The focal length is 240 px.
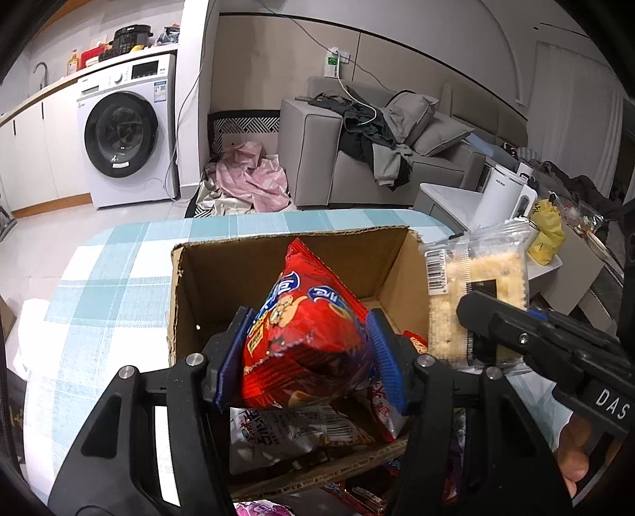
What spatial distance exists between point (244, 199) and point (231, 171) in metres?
0.505

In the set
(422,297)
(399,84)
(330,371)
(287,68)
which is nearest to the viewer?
(330,371)

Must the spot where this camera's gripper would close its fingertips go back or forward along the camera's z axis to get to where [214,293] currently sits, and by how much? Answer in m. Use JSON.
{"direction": "forward", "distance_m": 0.095}

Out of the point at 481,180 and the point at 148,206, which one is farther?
the point at 481,180

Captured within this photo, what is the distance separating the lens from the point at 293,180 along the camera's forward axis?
1.466 m

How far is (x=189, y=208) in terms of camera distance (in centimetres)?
125.3

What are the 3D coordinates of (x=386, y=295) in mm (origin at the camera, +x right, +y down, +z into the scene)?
(96, 57, 299)

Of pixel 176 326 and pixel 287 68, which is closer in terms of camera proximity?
pixel 176 326

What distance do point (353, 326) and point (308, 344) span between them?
0.024 meters

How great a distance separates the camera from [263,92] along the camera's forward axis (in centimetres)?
183.4

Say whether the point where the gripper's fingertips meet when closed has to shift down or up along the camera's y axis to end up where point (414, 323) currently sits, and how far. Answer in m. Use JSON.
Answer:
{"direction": "down", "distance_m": 0.047}

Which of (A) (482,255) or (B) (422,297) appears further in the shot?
(B) (422,297)

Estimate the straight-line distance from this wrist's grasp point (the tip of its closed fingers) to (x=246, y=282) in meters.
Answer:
0.114

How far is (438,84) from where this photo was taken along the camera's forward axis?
2047 millimetres

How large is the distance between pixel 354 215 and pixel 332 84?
182.9 cm

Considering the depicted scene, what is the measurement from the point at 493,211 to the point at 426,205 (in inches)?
13.31

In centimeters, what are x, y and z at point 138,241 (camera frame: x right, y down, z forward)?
(-30.9, -1.7, 35.8)

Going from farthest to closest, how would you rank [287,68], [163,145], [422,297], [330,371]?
[287,68]
[163,145]
[422,297]
[330,371]

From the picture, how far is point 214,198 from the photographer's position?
4.467 ft

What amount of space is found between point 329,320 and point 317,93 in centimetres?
225.2

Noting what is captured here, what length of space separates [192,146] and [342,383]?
61.79 inches

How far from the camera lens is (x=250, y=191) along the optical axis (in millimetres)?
1503

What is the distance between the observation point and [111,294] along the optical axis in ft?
0.861

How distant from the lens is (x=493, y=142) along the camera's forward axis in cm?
240.6

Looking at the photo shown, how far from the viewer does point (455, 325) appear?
141mm

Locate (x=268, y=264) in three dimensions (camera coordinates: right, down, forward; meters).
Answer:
(-0.039, 0.013, 0.220)

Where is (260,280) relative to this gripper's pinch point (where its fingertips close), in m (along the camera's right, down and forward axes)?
(-0.048, -0.006, 0.099)
